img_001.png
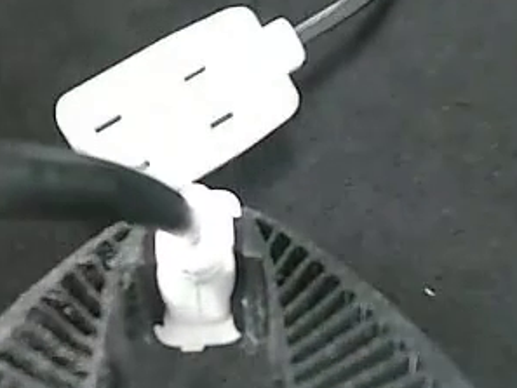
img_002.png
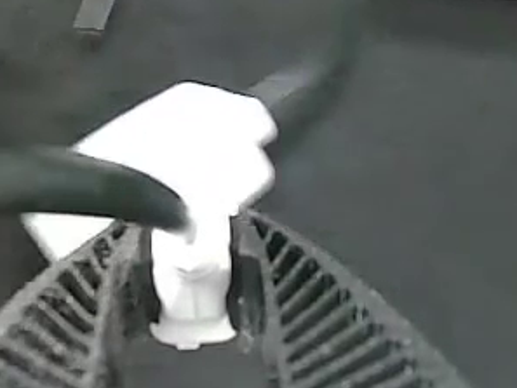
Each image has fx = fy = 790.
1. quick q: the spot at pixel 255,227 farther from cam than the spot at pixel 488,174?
Nope
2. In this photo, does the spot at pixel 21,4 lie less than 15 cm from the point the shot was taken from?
Nope
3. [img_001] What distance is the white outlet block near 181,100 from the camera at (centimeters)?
17.5 cm
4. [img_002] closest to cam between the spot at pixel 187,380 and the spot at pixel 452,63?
The spot at pixel 187,380
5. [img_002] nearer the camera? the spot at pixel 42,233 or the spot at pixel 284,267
The spot at pixel 284,267
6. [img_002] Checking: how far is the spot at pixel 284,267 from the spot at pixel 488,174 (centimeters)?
10.8 cm
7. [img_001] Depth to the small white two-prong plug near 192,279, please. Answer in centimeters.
12.2 cm
